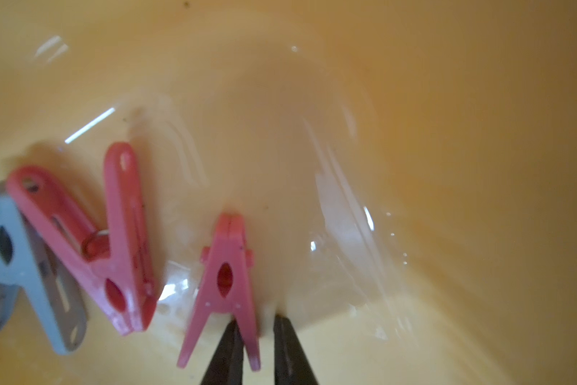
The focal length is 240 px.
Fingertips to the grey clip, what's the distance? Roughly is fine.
3 in

